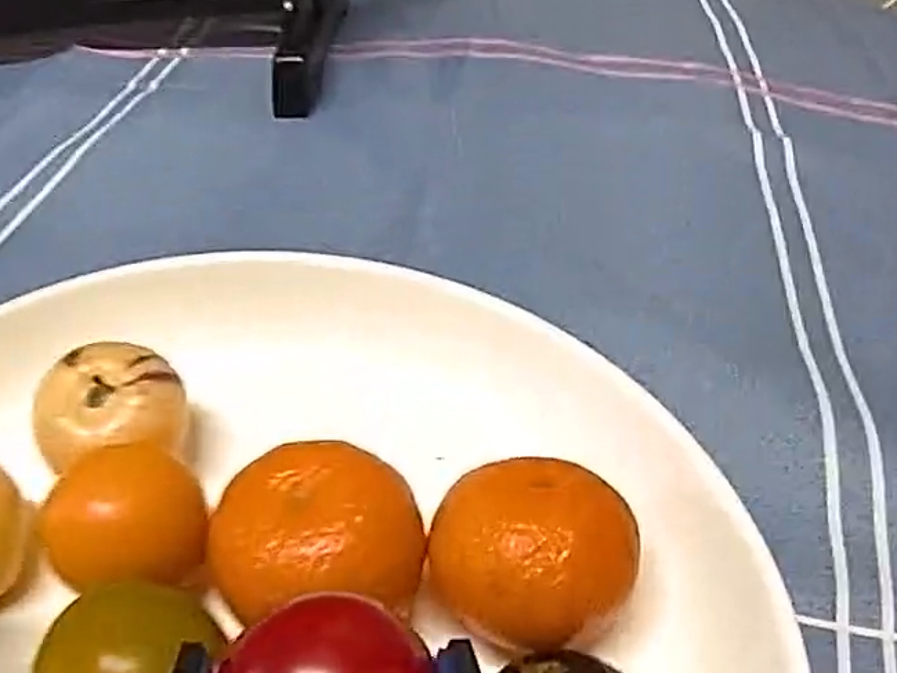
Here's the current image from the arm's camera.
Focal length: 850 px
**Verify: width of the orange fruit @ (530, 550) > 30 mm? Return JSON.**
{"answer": true}

